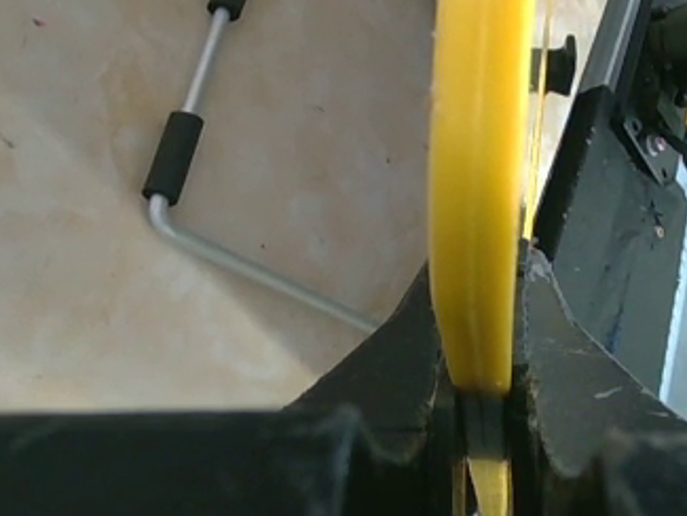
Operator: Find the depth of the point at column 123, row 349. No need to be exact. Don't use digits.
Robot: Twenty-three centimetres
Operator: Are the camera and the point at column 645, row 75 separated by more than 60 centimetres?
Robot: No
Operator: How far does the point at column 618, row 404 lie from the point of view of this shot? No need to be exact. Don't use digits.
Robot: Eight centimetres
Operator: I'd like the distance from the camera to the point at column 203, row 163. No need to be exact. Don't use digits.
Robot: Twenty-six centimetres
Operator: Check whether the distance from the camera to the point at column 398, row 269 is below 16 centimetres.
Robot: No
